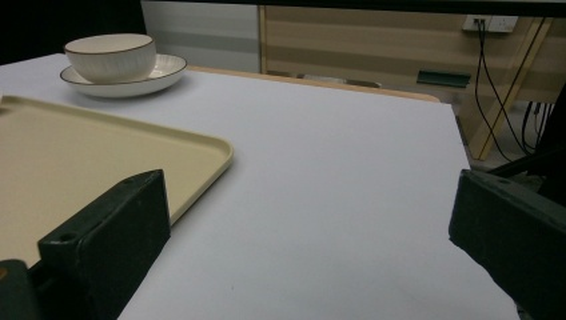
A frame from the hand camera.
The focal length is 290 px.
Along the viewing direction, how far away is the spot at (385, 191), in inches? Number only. 9.4
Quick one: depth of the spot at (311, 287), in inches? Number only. 6.5
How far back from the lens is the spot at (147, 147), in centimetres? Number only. 29.3
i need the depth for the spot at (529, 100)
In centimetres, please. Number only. 116.3
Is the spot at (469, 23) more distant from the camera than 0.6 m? Yes
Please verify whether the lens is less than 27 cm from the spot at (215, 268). Yes
